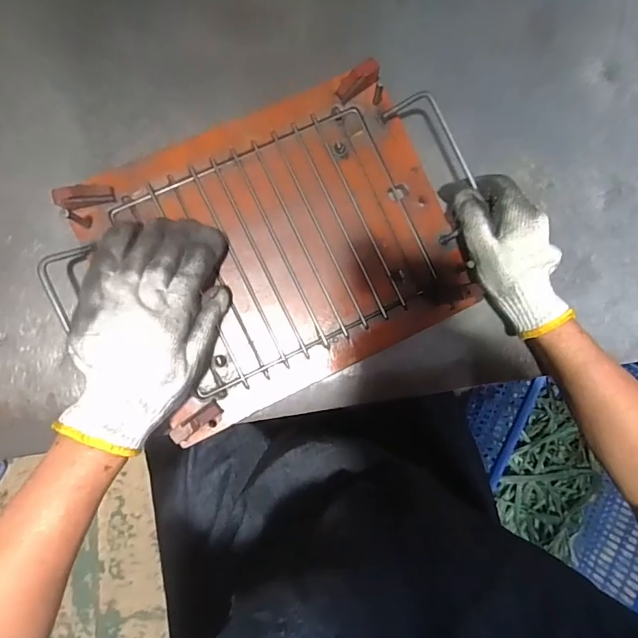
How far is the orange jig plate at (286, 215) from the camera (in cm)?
39.3
